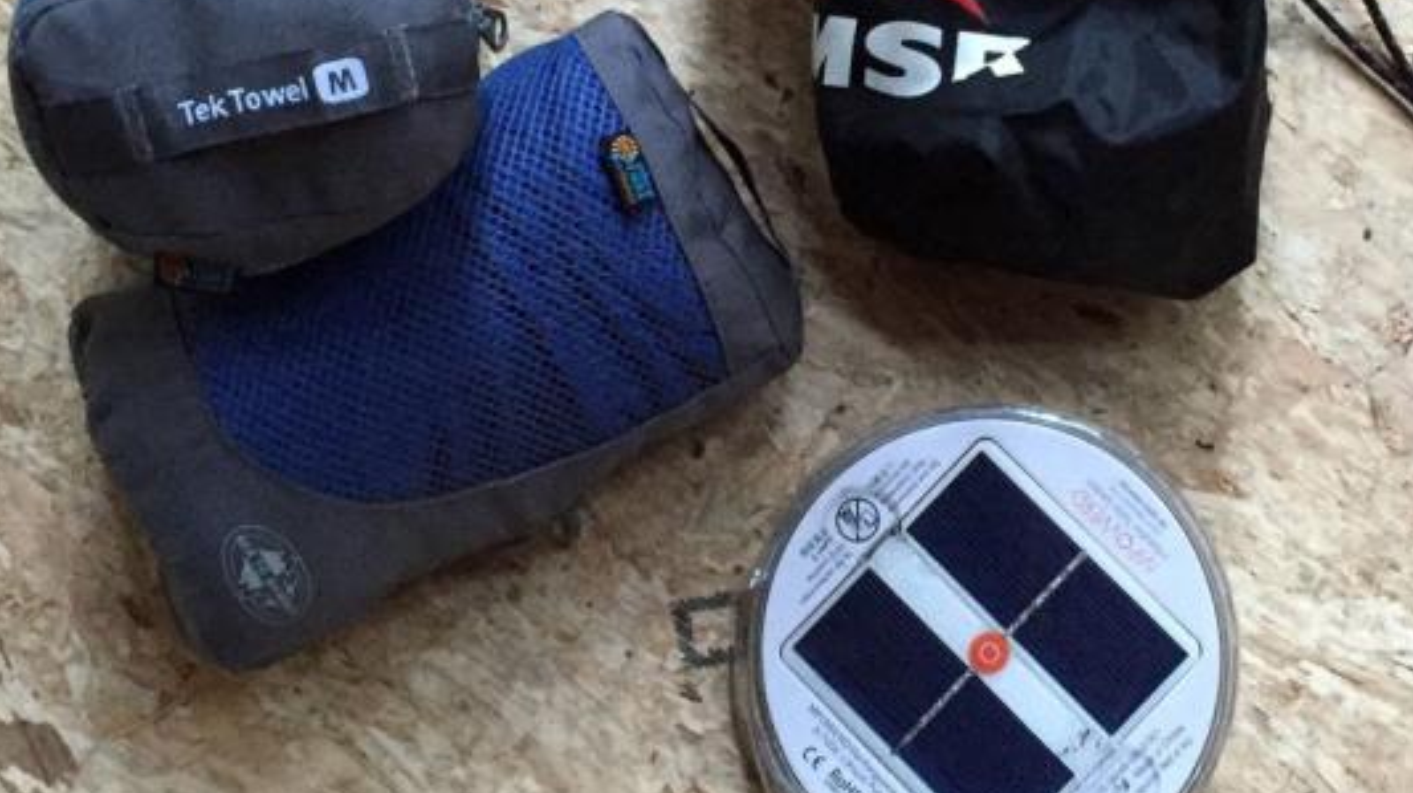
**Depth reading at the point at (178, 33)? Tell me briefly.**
The camera is 0.655 meters from the point at (178, 33).

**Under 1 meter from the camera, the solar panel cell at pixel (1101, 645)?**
Yep

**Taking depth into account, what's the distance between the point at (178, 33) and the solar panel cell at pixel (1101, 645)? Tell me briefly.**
Just about 0.274 meters.

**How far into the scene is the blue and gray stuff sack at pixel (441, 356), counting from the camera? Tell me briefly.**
Roughly 0.699 meters from the viewpoint.

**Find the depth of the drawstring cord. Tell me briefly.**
Estimated at 0.789 meters.

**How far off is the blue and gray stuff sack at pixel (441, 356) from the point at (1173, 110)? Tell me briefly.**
0.189 meters or so.

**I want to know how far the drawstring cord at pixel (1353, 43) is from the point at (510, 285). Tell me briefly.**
They're about 0.243 meters apart.

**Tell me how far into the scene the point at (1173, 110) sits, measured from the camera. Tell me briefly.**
It's roughly 0.699 meters from the lens.

